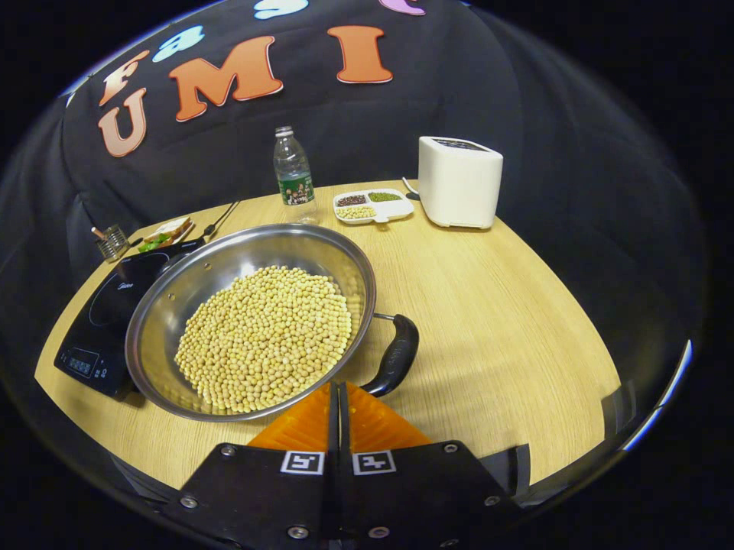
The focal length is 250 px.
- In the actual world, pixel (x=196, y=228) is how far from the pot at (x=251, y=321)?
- Pixel (x=196, y=228) and the pot at (x=251, y=321) are 0.466 m apart.
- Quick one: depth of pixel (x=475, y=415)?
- In camera coordinates, pixel (x=475, y=415) has a depth of 0.157 m.
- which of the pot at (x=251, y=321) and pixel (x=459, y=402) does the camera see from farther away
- Of the pair the pot at (x=251, y=321) and pixel (x=459, y=402), the one farther out is the pot at (x=251, y=321).
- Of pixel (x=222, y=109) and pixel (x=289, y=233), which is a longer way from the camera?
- Out of pixel (x=222, y=109) and pixel (x=289, y=233), the one further from the camera is pixel (x=222, y=109).
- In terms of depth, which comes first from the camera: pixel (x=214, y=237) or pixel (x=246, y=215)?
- In this photo, of pixel (x=214, y=237) and pixel (x=246, y=215), the one closer to the camera is pixel (x=214, y=237).
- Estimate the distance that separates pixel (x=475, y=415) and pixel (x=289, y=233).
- The distance of pixel (x=475, y=415) from pixel (x=289, y=233) is about 0.301 m.
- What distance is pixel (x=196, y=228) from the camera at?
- From the lens, pixel (x=196, y=228) is about 0.516 m away.
